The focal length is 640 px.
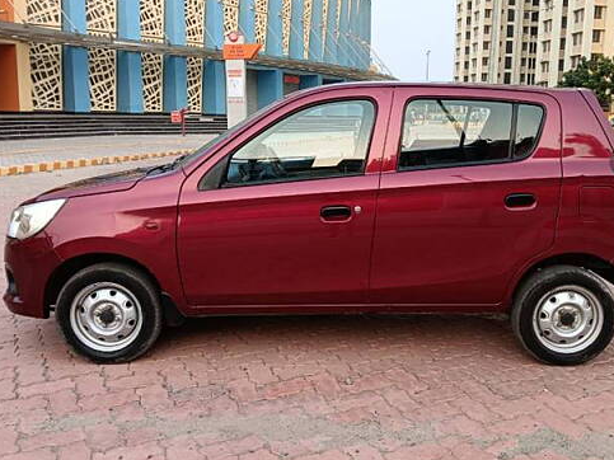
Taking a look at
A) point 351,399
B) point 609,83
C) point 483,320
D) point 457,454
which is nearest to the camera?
point 457,454

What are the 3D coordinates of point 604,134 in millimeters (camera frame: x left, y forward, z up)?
(-1912, 4021, 617)

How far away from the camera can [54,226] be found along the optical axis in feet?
13.4

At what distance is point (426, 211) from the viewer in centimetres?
396

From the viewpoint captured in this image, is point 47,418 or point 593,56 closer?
point 47,418

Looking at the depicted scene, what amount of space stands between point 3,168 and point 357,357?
544 inches

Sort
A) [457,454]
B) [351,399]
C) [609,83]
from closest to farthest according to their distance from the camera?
[457,454], [351,399], [609,83]

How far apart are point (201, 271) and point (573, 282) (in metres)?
2.38

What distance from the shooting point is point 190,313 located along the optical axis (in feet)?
13.8

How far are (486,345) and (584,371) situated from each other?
70cm

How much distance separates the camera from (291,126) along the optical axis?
418cm

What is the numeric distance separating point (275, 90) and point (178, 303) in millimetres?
43730

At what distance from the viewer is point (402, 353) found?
14.4 ft

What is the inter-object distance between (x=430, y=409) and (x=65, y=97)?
1271 inches

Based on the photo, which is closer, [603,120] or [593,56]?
[603,120]

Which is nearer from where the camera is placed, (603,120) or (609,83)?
(603,120)

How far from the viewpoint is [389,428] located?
11.3ft

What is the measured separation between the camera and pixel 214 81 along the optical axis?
4033cm

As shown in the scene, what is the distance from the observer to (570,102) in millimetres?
4086

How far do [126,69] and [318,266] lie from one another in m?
33.2

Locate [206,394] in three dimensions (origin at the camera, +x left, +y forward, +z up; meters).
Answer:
(0.59, 3.86, -0.97)

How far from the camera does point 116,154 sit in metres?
20.5

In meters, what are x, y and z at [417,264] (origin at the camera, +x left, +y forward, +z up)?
(-0.70, 4.06, -0.22)
